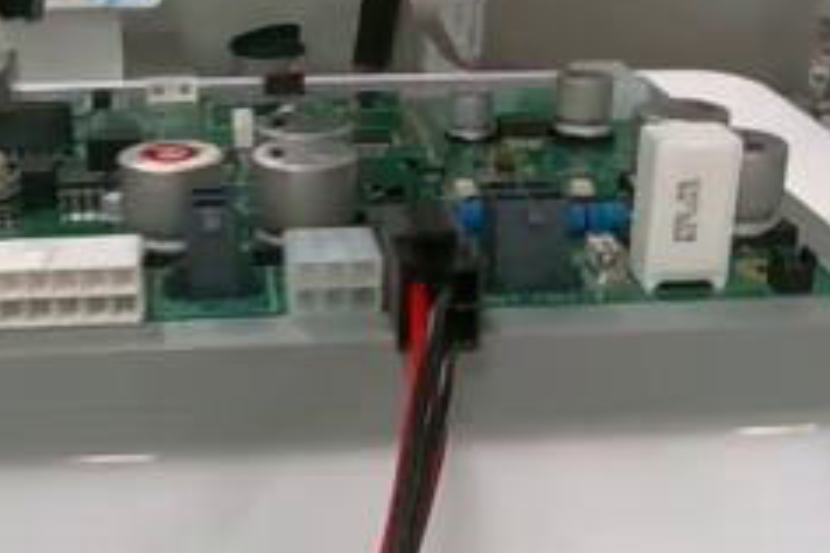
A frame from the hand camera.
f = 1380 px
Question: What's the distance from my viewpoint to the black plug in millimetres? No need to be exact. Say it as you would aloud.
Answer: Two hundred twelve millimetres.

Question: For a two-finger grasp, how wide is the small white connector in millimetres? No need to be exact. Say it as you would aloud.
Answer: Sixteen millimetres.

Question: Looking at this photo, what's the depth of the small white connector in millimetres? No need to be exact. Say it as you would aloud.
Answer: Two hundred eighteen millimetres.

